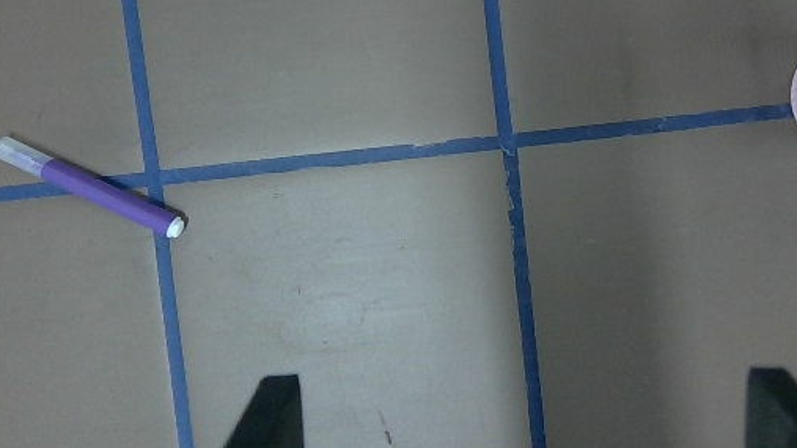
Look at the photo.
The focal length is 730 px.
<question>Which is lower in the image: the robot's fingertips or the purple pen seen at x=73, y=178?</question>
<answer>the robot's fingertips</answer>
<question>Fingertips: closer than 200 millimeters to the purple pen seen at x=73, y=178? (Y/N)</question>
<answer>N</answer>
